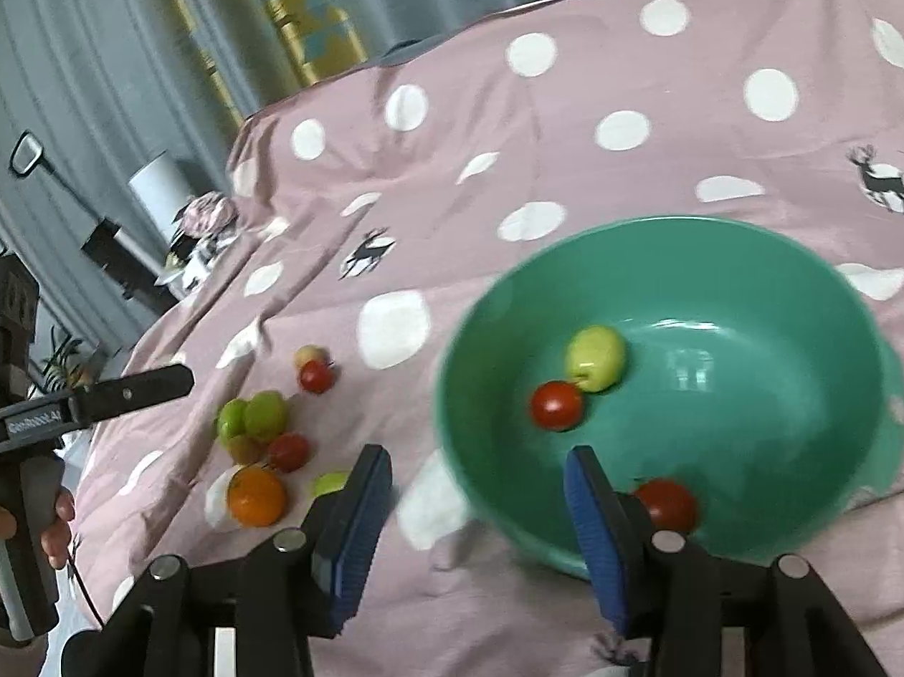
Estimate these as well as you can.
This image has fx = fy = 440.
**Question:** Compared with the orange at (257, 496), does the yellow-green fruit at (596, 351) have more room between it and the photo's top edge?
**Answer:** no

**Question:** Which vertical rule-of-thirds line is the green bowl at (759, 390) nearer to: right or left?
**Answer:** right

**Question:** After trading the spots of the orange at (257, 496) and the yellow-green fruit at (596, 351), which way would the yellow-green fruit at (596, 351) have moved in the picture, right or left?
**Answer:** left

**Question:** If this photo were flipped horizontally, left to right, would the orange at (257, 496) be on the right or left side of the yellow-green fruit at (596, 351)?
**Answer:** right

